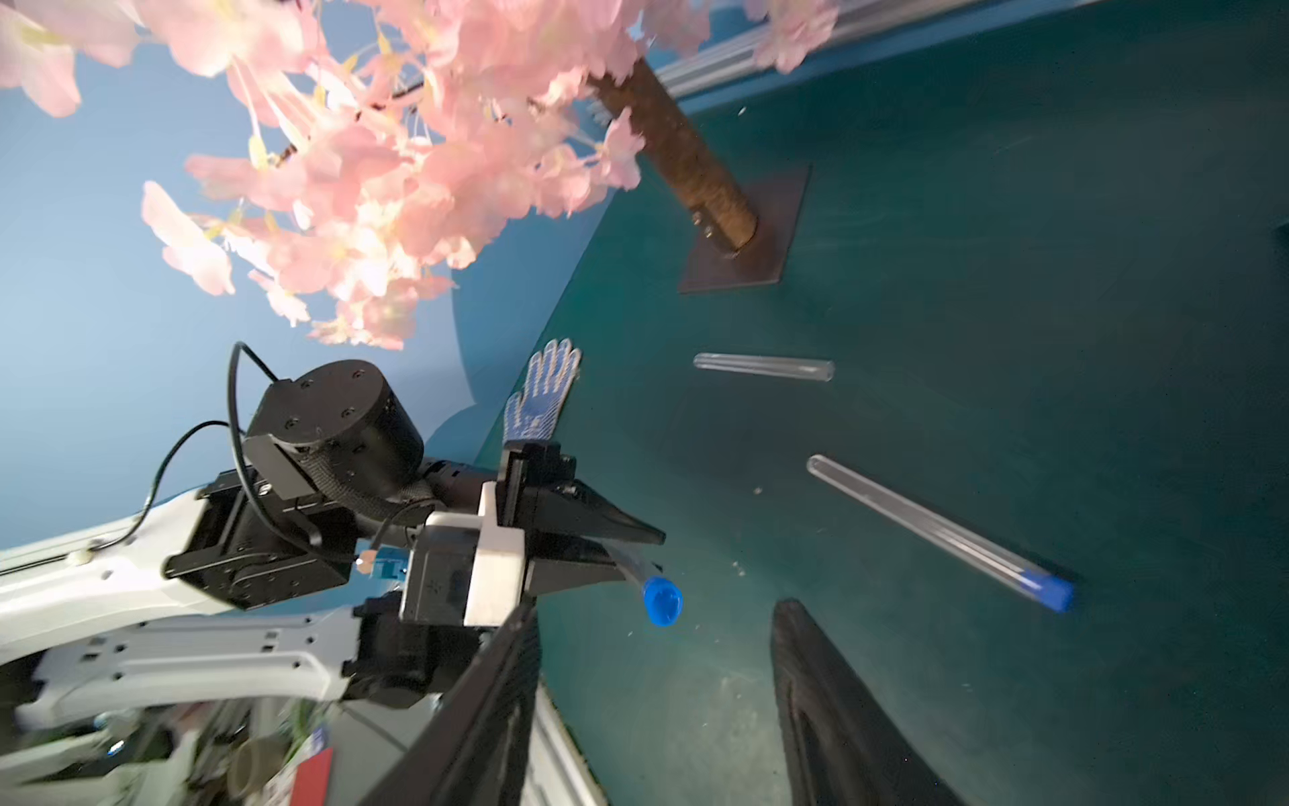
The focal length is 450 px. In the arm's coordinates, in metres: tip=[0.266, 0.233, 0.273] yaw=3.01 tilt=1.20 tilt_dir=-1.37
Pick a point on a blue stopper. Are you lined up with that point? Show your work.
Blue stopper: at (662, 599)
Where the gripper would land if lowered vertically: (939, 689)
Gap right in the picture: about -0.065 m
Gap up in the picture: about 0.027 m
Picture right, in the arm's axes = (cos(yaw), sin(yaw)) = (cos(3.01), sin(3.01)) = (-0.991, 0.131)
Picture up, in the arm's axes = (-sin(yaw), cos(yaw)) = (-0.131, -0.991)
Move = gap right * picture right + gap up * picture up = -0.065 * (-0.991, 0.131) + 0.027 * (-0.131, -0.991) = (0.061, -0.035) m
New position = tip + move = (0.266, 0.233) + (0.061, -0.035) = (0.327, 0.198) m
Length of the move = sqrt(0.061^2 + (-0.035)^2) = 0.070 m
Lined up (within 0.02 m)? 0.070 >= 0.02, so no
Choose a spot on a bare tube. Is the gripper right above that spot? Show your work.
Bare tube: at (763, 367)
Where the gripper would land if lowered vertically: (939, 689)
Gap right in the picture: about -0.068 m
Gap up in the picture: about 0.242 m
Picture right, in the arm's axes = (cos(yaw), sin(yaw)) = (cos(3.01), sin(3.01)) = (-0.991, 0.131)
Picture up, in the arm's axes = (-sin(yaw), cos(yaw)) = (-0.131, -0.991)
Move = gap right * picture right + gap up * picture up = -0.068 * (-0.991, 0.131) + 0.242 * (-0.131, -0.991) = (0.036, -0.249) m
New position = tip + move = (0.266, 0.233) + (0.036, -0.249) = (0.302, -0.016) m
Length of the move = sqrt(0.036^2 + (-0.249)^2) = 0.252 m
Lined up (within 0.02 m)? 0.252 >= 0.02, so no
